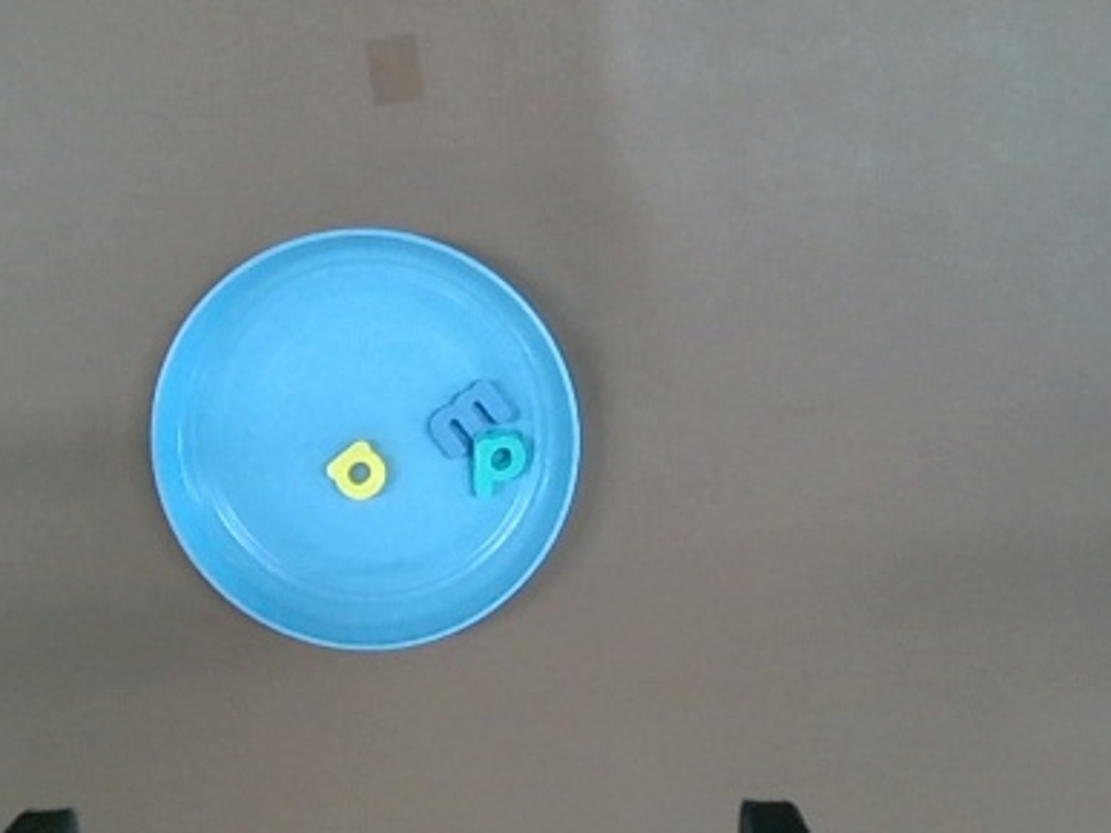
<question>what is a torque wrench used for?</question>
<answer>it's used to tighten bolts or nuts to a specific torque.</answer>
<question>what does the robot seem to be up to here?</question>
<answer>it looks like it's picking up small letters from a plate or putting them there, though a single photo can't show which.</answer>
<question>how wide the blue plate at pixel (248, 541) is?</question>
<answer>~19.9cm</answer>
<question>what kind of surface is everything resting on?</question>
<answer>it's a plain, flat brownish-grey surface.</answer>
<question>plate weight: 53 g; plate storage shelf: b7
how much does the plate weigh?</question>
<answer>the plate weighs 53 g.</answer>
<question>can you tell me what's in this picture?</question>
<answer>a blue plate with three small letter shapes on it, one yellow, one teal and one darker blue, sits on a plain brownish surface, with two dark tips showing at the bottom edge.</answer>
